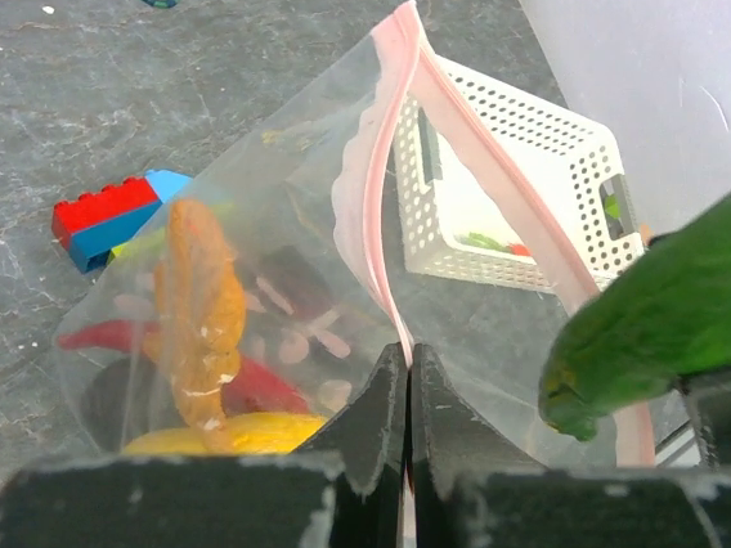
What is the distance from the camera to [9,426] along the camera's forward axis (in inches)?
13.84

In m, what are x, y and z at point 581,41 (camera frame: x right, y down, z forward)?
(0.320, -0.345, 0.804)

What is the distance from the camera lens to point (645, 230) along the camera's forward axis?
30.18 inches

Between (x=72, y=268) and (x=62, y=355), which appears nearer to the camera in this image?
(x=62, y=355)

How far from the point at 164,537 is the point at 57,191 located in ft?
1.441

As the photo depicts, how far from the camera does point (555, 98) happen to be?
31.05 inches

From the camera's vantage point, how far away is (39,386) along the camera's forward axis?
366 millimetres

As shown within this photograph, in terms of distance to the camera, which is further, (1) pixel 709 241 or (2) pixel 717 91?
(2) pixel 717 91

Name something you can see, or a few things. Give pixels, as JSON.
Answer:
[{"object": "part-filled zip-top bag", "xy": [290, 224]}]

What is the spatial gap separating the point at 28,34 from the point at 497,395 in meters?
0.496

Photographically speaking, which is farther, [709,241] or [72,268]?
[72,268]

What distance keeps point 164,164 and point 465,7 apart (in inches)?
19.52

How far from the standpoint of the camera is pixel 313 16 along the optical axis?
601 mm

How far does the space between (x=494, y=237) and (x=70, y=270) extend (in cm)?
39.5

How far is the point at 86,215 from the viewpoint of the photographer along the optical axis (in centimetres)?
38.5

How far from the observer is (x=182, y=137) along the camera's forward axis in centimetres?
47.6

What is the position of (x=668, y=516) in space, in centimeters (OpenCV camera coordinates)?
(1.7, 1.4, 3.0)

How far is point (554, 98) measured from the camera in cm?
78.9
